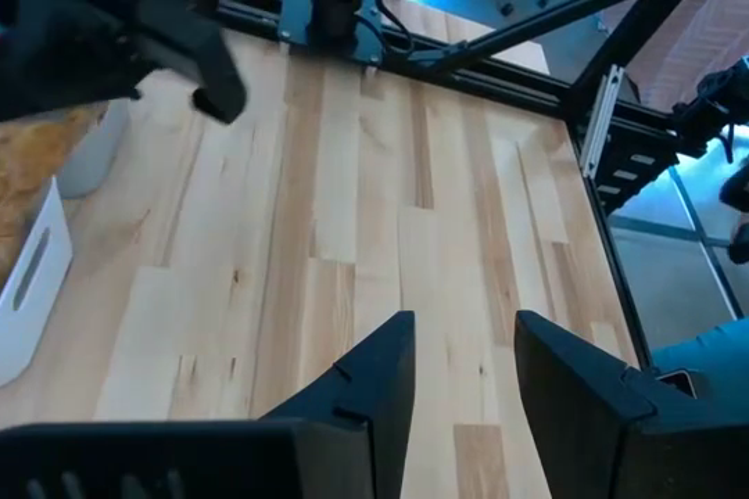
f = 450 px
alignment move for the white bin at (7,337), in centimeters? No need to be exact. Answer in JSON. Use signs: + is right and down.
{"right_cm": -25, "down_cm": 8}
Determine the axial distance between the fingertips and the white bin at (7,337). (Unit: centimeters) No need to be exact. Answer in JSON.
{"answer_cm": 13}
